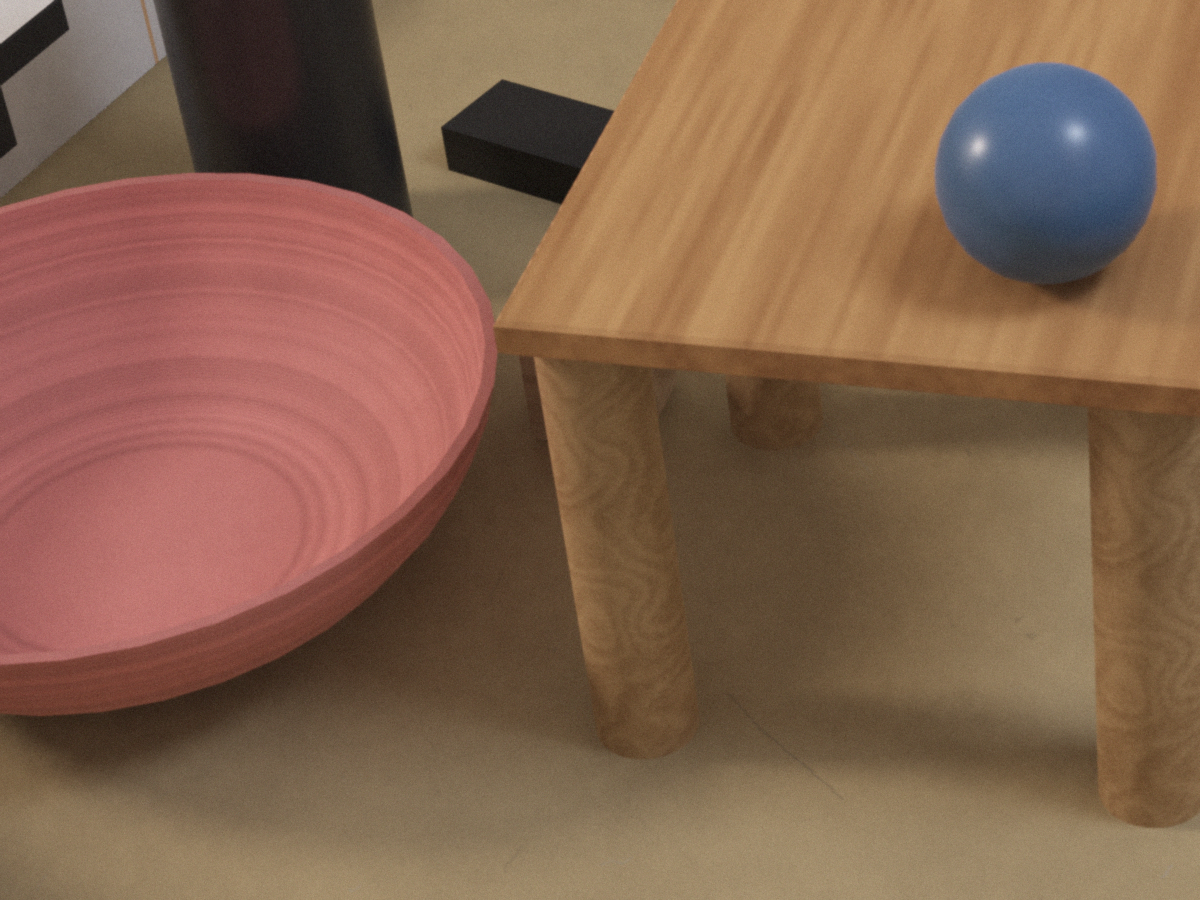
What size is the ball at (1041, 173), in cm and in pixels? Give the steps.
Real span ≈ 3.9 cm
Edge pixels: (934, 173), (1156, 173)
Span in pixels = 1156 − 934 = 222 px
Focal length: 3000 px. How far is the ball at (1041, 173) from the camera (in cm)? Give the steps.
Depth = focal length × real span / span in pixels = 3000 × 3.9 / 222 = 52.7 cm
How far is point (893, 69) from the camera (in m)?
0.615
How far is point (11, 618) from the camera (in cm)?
68.2
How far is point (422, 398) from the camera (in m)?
0.701
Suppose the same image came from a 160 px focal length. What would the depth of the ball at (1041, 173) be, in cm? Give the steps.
Depth = focal length × real span / span in pixels = 160 × 3.9 / 222 = 2.8 cm
